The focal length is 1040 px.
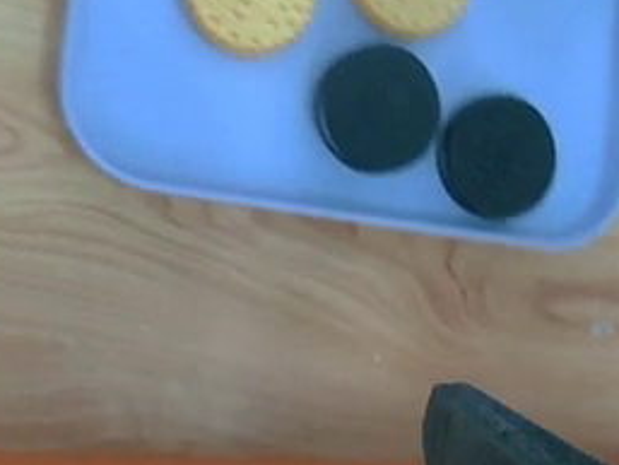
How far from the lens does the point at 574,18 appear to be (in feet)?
1.396

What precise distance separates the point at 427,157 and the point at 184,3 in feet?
0.348

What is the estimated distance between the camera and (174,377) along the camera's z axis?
1.172 ft

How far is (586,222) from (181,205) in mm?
157

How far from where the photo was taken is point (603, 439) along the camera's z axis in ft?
1.377

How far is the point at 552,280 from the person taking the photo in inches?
16.41

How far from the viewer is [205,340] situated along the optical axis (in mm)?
363

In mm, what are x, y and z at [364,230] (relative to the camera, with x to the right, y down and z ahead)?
(18, -1, 388)

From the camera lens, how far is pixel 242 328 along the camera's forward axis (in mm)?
368

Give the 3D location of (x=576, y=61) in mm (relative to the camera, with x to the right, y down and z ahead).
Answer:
(101, -66, 424)

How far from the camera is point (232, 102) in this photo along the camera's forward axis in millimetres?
370

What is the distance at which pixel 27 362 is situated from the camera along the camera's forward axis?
1.111 ft

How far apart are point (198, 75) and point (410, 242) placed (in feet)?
0.328

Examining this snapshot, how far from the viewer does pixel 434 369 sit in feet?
1.295

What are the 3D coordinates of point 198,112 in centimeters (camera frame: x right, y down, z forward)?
(-4.0, -4.2, 36.5)

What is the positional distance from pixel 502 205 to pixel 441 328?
0.164 feet
